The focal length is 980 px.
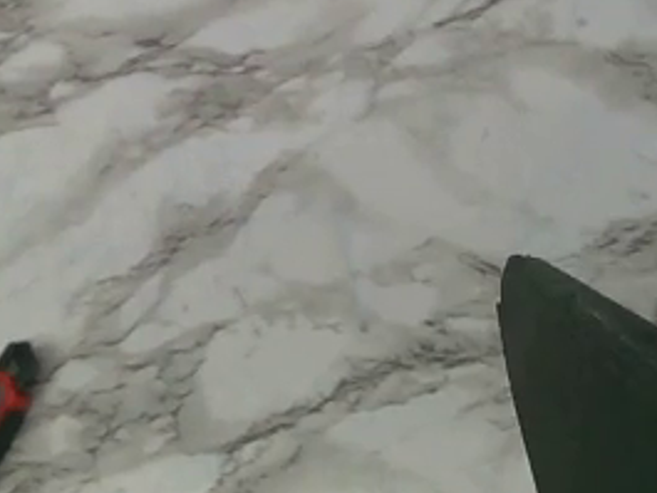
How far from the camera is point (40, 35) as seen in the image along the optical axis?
19.60 inches

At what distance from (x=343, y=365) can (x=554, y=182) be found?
11.2 centimetres

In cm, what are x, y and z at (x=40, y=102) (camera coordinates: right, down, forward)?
(-14.8, -7.4, 48.5)

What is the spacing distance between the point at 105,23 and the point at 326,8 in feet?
0.392

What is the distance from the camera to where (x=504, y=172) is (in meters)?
0.405

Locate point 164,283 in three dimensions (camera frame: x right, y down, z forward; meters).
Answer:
(-0.074, 0.016, 0.436)

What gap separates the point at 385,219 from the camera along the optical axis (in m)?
0.415

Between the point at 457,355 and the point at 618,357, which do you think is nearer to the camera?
the point at 618,357

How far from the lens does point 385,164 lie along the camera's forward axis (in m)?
0.421

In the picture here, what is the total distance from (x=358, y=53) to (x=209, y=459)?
189mm

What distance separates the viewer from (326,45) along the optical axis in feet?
1.463

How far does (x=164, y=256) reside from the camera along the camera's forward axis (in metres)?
0.440

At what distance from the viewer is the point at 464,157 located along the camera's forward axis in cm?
41.2

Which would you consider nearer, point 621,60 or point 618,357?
point 618,357

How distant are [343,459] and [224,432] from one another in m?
0.052

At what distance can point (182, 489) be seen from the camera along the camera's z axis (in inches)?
16.07

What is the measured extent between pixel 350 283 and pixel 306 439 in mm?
66

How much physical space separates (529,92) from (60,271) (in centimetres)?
22.8

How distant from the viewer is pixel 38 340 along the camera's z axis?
17.61 inches

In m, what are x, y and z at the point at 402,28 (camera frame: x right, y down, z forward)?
(0.033, -0.099, 0.437)
